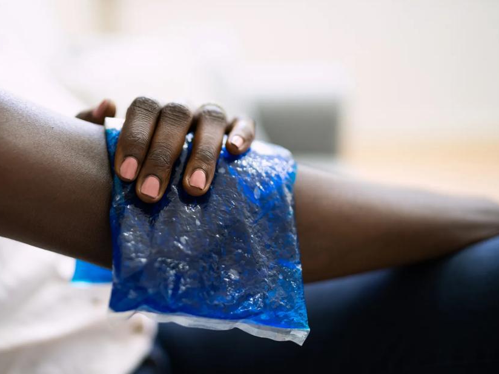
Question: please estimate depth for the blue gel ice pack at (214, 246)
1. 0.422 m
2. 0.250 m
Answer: 1. 0.422 m

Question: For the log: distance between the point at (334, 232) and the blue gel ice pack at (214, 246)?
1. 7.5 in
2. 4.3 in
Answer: 2. 4.3 in

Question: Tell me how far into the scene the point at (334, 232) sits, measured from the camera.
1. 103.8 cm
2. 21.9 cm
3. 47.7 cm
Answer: 3. 47.7 cm

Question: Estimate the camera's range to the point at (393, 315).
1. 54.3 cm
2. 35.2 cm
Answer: 1. 54.3 cm

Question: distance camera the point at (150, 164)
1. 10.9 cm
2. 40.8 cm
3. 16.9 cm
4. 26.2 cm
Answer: 2. 40.8 cm

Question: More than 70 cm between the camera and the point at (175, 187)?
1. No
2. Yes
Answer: 1. No

